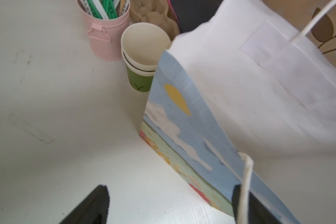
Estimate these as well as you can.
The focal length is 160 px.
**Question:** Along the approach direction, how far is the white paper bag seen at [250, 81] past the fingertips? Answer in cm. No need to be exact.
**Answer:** 13 cm

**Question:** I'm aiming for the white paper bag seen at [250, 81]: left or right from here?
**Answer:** right

